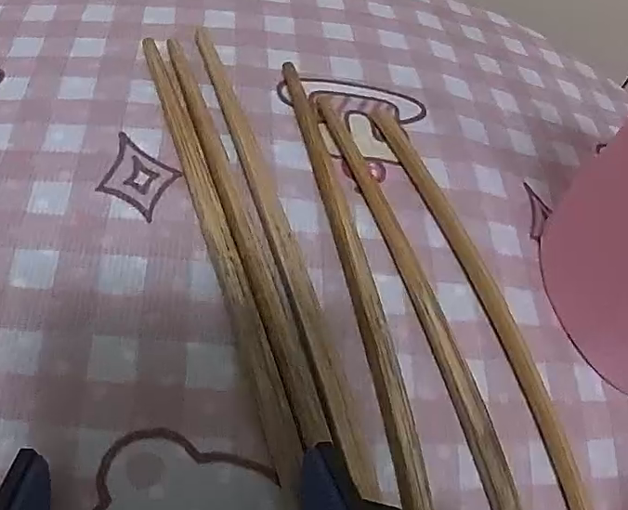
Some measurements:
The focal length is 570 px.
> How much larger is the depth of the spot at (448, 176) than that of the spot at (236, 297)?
0.045 metres
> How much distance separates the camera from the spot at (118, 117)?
0.173 metres
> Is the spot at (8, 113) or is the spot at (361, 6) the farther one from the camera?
The spot at (361, 6)
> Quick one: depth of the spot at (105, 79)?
0.182 metres
